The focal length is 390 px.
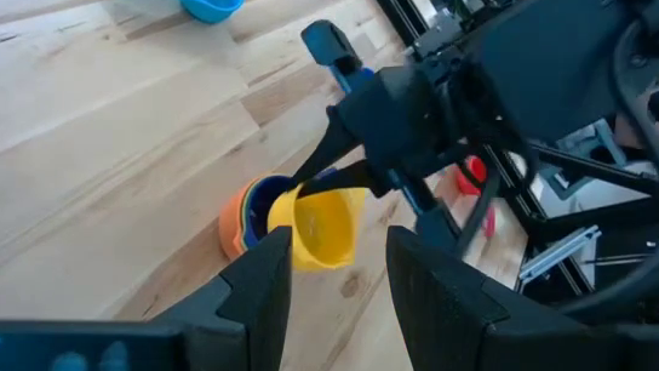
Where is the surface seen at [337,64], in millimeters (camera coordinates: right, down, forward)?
(5, -84, 273)

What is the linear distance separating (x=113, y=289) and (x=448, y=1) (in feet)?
9.250

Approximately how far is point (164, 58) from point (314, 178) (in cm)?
20.2

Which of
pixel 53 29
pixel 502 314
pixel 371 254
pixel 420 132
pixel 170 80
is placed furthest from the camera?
pixel 371 254

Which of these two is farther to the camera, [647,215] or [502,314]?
[647,215]

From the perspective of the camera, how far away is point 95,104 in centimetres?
31.5

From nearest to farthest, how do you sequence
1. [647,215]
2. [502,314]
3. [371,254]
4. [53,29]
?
[502,314]
[53,29]
[371,254]
[647,215]

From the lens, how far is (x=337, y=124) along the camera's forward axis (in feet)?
0.883

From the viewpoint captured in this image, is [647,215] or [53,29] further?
[647,215]

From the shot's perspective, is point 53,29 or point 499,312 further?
point 53,29

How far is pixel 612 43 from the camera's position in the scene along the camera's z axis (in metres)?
0.160

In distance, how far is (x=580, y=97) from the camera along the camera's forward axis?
16.7 centimetres

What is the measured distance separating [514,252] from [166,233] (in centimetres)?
61.1

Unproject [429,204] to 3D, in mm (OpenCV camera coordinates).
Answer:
(65, 12, 261)

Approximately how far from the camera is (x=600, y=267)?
10.723 ft

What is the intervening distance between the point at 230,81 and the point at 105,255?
216 mm

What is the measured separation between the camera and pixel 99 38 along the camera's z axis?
333mm

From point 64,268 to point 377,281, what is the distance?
0.322m

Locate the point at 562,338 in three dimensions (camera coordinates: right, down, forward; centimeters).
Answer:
(2.6, 1.7, 4.6)

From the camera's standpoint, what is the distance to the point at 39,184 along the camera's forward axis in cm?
27.4

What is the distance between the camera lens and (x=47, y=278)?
26.2 cm

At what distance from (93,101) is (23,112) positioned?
51 mm

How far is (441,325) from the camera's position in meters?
0.075
